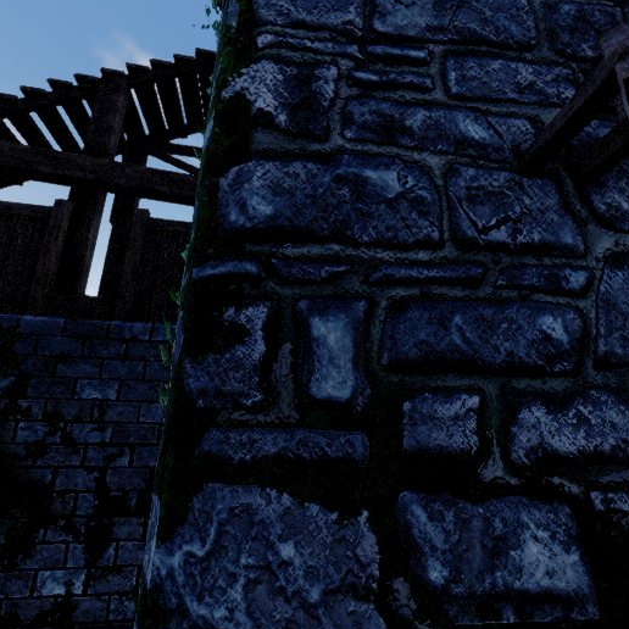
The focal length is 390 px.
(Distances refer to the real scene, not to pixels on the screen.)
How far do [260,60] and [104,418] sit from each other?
317cm

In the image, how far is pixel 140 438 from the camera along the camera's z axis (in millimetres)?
3601

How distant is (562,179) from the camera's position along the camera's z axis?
2185 millimetres

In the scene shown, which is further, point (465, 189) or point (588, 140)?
point (588, 140)

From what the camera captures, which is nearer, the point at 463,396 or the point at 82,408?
the point at 463,396

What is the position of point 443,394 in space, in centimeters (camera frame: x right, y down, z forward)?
(60, 37, 181)

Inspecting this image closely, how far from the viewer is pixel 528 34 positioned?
2.48 m

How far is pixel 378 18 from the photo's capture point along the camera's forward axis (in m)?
2.41

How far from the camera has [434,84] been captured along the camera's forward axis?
2.30 meters

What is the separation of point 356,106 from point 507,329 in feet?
4.92

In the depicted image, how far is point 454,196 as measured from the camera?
2098 mm

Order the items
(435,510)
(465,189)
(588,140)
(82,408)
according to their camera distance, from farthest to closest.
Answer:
(82,408), (588,140), (465,189), (435,510)

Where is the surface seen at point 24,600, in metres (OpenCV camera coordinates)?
(-2.22, 2.20, 3.19)

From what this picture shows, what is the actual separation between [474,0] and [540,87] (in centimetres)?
78

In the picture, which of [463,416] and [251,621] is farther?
[463,416]

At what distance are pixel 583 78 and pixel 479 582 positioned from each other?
2.95 metres

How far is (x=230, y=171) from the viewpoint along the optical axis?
210 centimetres

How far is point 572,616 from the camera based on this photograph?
63.4 inches

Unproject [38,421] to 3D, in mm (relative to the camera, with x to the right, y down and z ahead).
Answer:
(-2374, 911, 3513)

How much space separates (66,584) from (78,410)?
52.6 inches

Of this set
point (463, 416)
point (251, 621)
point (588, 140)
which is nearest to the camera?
point (251, 621)

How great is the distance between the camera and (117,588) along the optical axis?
330 cm

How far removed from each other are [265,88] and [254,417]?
1.80m
